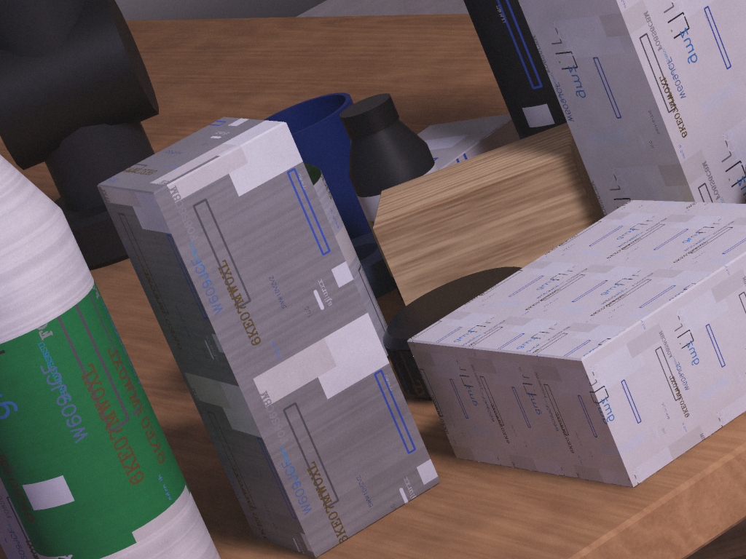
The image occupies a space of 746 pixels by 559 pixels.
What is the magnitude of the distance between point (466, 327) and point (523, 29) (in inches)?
14.20

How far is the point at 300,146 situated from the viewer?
5.903 feet

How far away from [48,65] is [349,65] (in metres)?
0.352

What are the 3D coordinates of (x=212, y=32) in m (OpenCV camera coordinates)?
(-0.136, -0.209, 2.640)

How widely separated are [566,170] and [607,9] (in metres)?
0.119

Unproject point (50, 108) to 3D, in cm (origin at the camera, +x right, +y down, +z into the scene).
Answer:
(-20.9, -11.1, 203.1)

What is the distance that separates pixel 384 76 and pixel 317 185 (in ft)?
2.115

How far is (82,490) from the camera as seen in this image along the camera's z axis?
4.589ft

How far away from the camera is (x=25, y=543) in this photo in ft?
4.922

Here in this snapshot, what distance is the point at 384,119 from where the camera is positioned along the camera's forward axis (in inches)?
66.59

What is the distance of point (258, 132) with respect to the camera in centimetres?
139.3

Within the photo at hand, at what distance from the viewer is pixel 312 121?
1.865m

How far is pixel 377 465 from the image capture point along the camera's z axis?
1428mm

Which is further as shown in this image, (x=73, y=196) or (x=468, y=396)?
(x=73, y=196)

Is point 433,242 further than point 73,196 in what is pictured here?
No

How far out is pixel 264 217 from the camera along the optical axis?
4.566 ft

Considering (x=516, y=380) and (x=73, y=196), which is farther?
(x=73, y=196)
